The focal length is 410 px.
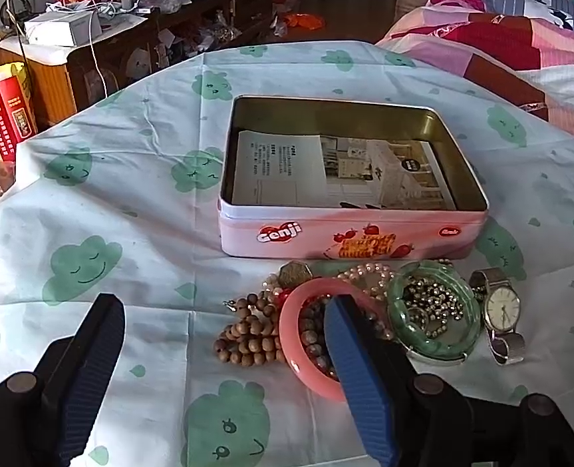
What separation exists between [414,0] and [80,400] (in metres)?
3.35

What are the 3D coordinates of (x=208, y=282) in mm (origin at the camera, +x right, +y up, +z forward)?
(-51, -33, 263)

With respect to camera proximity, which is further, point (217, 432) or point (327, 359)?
point (327, 359)

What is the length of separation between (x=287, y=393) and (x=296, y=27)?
241.8 centimetres

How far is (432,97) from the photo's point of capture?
0.46 m

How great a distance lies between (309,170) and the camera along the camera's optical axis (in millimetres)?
356

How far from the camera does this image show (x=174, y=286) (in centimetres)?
25.5

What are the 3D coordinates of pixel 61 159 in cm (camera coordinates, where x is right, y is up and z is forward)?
(-20.3, 6.5, 32.7)

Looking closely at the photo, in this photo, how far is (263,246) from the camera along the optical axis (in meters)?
0.28

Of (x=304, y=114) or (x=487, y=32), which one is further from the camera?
(x=487, y=32)

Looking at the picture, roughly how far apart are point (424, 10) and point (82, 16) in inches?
39.79

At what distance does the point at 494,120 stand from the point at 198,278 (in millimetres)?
385

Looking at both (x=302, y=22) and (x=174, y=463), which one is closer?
(x=174, y=463)

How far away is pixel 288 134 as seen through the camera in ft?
1.28

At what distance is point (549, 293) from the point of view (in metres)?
0.27

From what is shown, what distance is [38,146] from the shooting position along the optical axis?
34.3 centimetres

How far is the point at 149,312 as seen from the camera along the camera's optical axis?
0.776ft

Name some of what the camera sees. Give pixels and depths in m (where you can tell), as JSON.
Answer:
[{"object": "silver wristwatch", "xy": [501, 310], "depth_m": 0.244}, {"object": "cluttered TV cabinet", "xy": [152, 4], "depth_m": 1.282}, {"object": "pink bangle", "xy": [302, 340]}, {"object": "green bangle", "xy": [435, 314]}, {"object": "open pink tin", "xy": [352, 234], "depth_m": 0.273}]
